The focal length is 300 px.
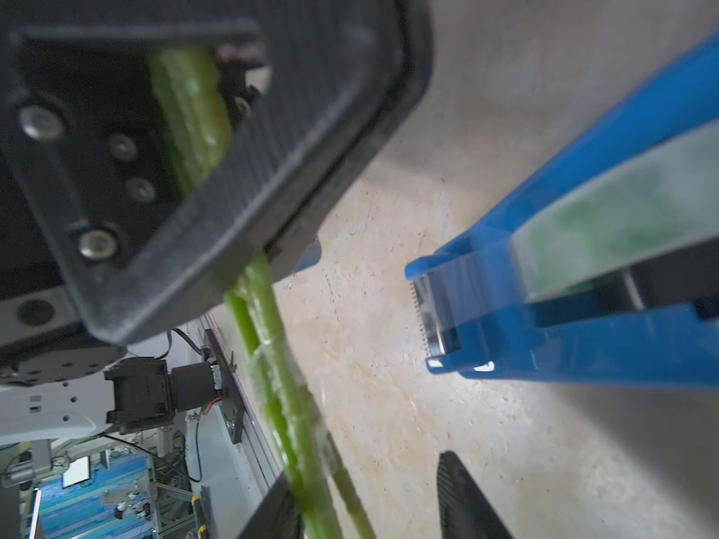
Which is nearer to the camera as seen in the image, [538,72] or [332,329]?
[538,72]

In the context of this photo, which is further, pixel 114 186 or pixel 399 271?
pixel 399 271

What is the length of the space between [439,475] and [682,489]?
0.222ft

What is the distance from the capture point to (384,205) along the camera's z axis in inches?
6.79

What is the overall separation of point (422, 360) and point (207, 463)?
674 millimetres

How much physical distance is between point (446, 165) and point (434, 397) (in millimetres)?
105

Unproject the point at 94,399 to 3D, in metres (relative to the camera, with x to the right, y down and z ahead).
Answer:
(-0.308, 0.142, 0.367)

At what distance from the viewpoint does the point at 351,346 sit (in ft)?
0.679

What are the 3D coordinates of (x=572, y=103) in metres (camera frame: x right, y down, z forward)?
(0.070, -0.050, 0.096)

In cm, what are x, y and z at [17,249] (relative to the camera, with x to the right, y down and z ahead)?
(-7.2, -0.4, 6.8)

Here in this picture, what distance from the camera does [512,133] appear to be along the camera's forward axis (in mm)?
112

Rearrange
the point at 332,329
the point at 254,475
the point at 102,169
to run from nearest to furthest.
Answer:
1. the point at 102,169
2. the point at 332,329
3. the point at 254,475

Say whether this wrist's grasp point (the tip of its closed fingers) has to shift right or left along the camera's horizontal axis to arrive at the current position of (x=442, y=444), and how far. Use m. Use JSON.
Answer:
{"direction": "right", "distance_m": 0.036}

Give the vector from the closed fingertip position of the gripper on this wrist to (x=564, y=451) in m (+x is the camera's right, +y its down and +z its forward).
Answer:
(0.067, 0.007, 0.009)

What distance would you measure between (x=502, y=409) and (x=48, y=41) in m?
0.158

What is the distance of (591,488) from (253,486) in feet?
1.397

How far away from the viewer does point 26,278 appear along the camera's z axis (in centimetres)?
7.2

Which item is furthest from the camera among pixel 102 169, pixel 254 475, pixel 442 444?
pixel 254 475

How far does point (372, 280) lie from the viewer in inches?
7.27

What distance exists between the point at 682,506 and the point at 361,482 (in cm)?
17.2

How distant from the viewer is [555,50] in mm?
99

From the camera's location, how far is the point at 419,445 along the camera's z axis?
0.523ft

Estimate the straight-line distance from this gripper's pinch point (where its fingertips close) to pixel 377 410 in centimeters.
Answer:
9.9

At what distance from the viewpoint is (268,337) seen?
67 mm

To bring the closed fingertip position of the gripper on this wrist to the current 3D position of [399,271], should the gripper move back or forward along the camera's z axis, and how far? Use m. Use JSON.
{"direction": "forward", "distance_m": 0.072}

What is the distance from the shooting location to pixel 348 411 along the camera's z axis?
21.5 cm
